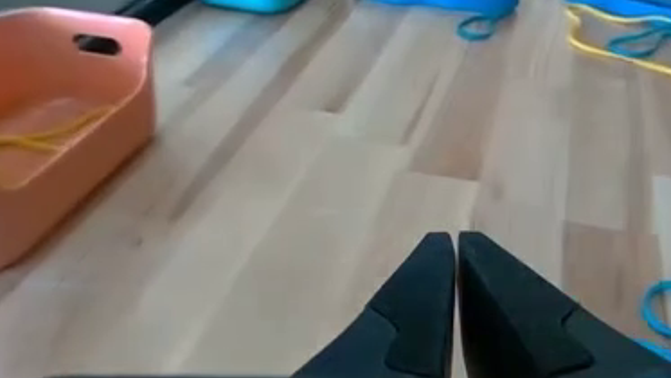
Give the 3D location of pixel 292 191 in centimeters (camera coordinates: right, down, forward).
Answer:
(-2.1, 0.1, 30.0)

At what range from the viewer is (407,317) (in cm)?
7.1

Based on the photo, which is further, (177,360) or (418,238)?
(418,238)

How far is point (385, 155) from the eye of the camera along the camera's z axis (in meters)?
0.32

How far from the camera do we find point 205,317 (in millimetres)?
243

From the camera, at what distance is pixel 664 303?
0.743 ft

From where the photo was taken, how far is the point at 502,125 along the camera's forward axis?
33.4cm

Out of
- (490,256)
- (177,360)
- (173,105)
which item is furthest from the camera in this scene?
(173,105)

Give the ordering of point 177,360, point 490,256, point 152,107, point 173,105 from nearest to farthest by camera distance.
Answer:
1. point 490,256
2. point 177,360
3. point 152,107
4. point 173,105

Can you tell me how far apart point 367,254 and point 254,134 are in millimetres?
119

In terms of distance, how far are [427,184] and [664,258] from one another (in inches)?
4.60

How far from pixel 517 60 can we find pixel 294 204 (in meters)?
0.20

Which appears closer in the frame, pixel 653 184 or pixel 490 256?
pixel 490 256

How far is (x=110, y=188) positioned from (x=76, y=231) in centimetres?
3.2

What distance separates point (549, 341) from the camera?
0.06 m

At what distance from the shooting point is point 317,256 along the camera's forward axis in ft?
0.86

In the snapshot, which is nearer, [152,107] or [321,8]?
[152,107]

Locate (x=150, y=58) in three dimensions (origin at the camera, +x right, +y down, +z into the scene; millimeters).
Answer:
(-95, -68, 313)

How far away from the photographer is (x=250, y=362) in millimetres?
224

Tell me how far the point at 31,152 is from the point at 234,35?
173 mm

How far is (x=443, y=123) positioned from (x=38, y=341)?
0.738 feet

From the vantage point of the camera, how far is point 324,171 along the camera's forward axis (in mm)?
311

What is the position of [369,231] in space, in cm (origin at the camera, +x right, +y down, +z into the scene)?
(1.7, 1.9, 27.3)
